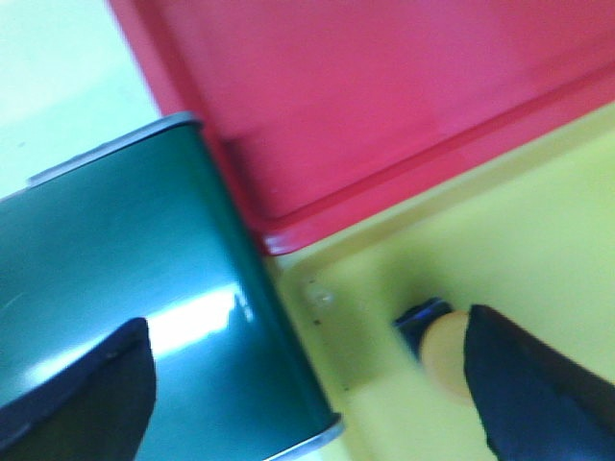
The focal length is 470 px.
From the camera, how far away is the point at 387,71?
28.0 cm

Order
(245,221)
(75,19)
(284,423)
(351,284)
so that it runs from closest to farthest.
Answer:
(284,423) → (245,221) → (351,284) → (75,19)

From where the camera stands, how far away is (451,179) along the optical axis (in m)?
0.27

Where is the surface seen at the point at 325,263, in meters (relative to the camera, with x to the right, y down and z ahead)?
(0.008, 0.024, 0.261)

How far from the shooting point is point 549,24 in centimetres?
28.6

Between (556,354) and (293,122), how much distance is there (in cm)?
21.0

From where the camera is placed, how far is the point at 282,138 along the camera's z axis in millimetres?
273

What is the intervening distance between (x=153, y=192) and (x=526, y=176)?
0.682ft

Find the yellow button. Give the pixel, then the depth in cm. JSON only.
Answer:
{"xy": [444, 349], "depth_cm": 22.0}

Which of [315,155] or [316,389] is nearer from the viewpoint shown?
[316,389]

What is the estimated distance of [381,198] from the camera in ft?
0.81

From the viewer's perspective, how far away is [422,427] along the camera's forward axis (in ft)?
0.85

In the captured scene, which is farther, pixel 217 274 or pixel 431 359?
pixel 431 359

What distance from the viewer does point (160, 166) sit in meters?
0.20

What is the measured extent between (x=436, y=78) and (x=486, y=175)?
0.211 ft

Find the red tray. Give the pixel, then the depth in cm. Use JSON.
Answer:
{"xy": [384, 107], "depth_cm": 27.7}

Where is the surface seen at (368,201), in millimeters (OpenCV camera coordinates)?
(30, -10, 247)

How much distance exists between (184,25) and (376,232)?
0.543 ft

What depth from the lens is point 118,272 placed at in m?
0.20
